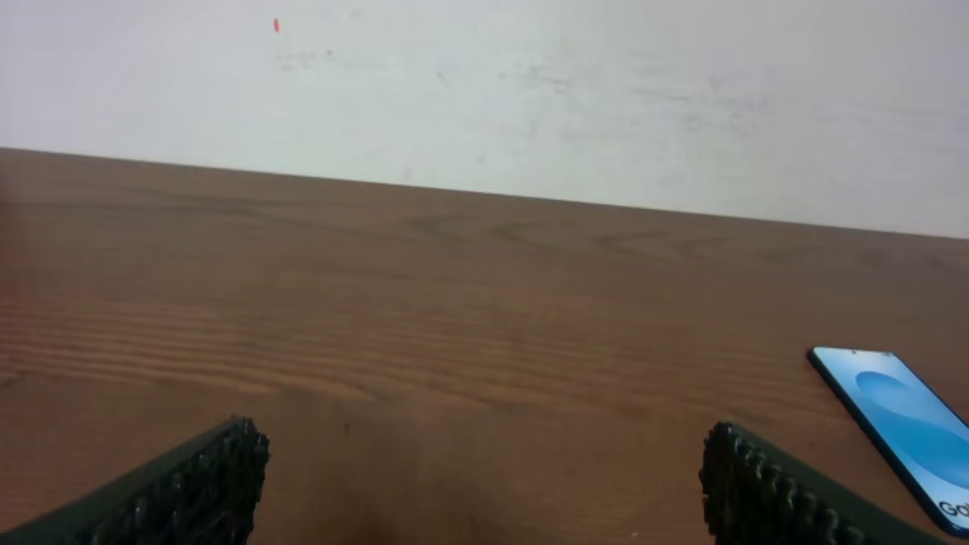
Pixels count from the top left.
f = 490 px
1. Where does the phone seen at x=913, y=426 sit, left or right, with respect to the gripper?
right
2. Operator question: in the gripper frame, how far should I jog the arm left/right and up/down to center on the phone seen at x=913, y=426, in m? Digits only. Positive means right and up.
[0.294, -0.170]
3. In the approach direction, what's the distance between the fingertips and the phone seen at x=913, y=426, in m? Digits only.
0.185
